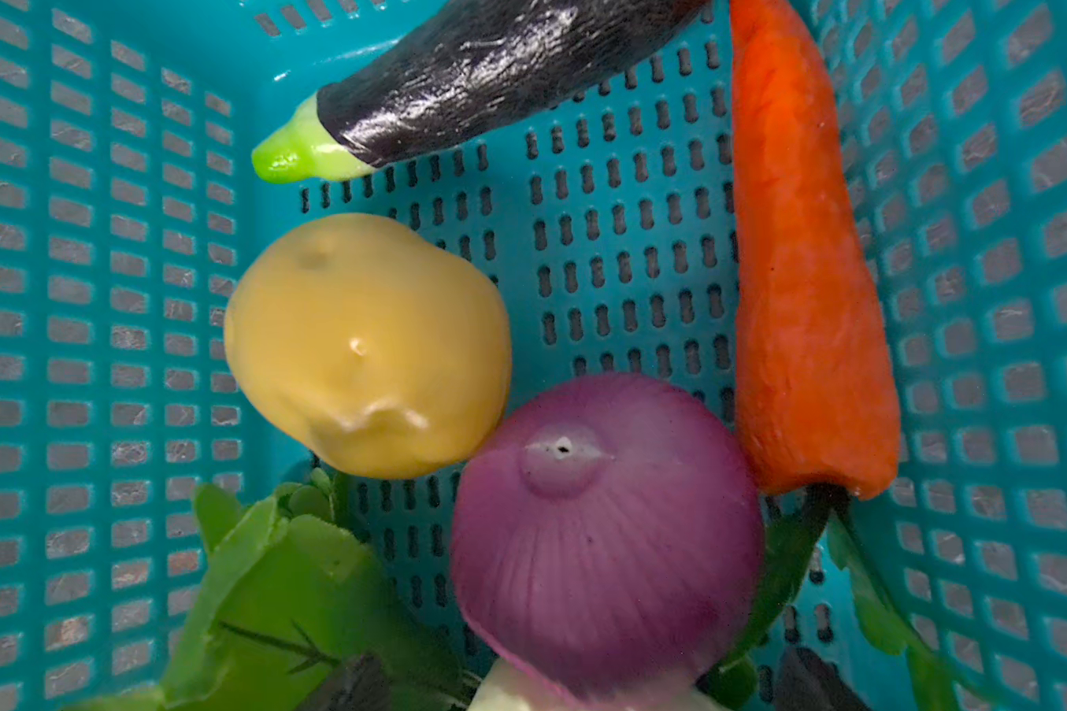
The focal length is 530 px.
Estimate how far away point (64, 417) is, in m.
0.14
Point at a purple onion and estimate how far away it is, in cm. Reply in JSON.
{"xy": [606, 523], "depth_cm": 10.9}
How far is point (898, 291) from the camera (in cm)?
13.0
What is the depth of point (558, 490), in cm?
11.2
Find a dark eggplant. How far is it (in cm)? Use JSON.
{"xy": [575, 5], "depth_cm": 14.6}
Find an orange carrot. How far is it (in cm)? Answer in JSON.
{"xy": [816, 396], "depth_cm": 12.2}
